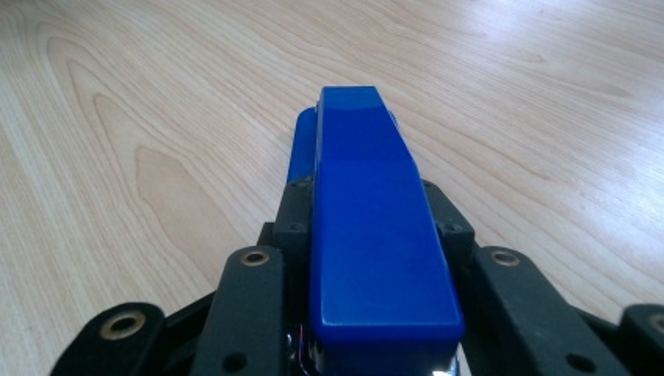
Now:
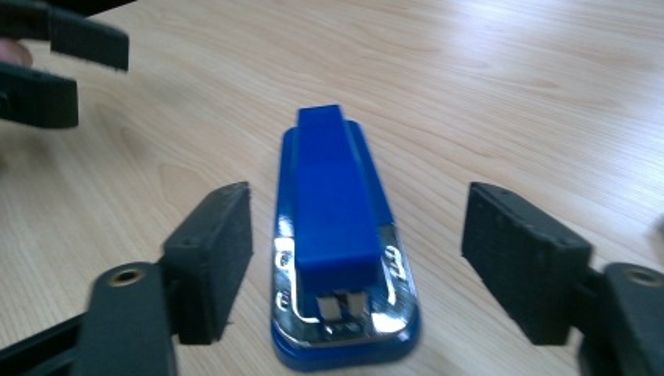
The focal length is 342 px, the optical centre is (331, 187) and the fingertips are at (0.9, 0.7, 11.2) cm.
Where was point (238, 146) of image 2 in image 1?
[237, 132]
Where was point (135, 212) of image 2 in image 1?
[98, 208]
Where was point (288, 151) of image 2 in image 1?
[307, 141]
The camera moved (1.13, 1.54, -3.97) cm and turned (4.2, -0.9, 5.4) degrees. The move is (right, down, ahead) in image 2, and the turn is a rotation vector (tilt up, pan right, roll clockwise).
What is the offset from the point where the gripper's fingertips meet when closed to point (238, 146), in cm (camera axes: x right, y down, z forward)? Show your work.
Same point in image 1: (237, 132)
Lens distortion: small
Without the rotation = (237, 132) rotated by (-4.2, 0.9, -5.4) degrees = (240, 166)
Disparity in y = 166 − 146 = 20 px
Pixels from centre = 166 − 187 = -21 px
Depth = (focal length × move down − pixels from centre × move ahead) / disparity = (342 × 1.54 − (-21) × (-3.97)) / 20 = (526.68 − 83.37) / 20 = 443.31 / 20 = 22.2 cm
Right of the camera = (x − centre x) × depth / focal length = (238 − 331) × 22.2 / 342 = -6.0 cm
Down from the camera = (y − centre y) × depth / focal length = (146 − 187) × 22.2 / 342 = -2.7 cm
From the fingertips = (right, down, depth) − fingertips = (-6.0, -2.7, 22.2) − (0.9, 0.7, 11.2) = (-6.9, -3.4, 11.0) cm
Is that point where the fingertips would close? no
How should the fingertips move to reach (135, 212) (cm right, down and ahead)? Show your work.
Same point in image 1: (98, 208)
Lens distortion: small
Without the rotation = (98, 208) rotated by (-4.2, 0.9, -5.4) degrees = (108, 255)
Disparity in y = 255 − 212 = 43 px
Pixels from centre = 255 − 187 = 68 px
Depth = (focal length × move down − pixels from centre × move ahead) / disparity = (342 × 1.54 − 68 × (-3.97)) / 43 = (526.68 − (-269.96)) / 43 = 796.64 / 43 = 18.5 cm
Right of the camera = (x − centre x) × depth / focal length = (135 − 331) × 18.5 / 342 = -10.6 cm
Down from the camera = (y − centre y) × depth / focal length = (212 − 187) × 18.5 / 342 = 1.4 cm
From the fingertips = (right, down, depth) − fingertips = (-10.6, 1.4, 18.5) − (0.9, 0.7, 11.2) = (-11.5, 0.7, 7.3) cm
Is that point where the fingertips would close? no
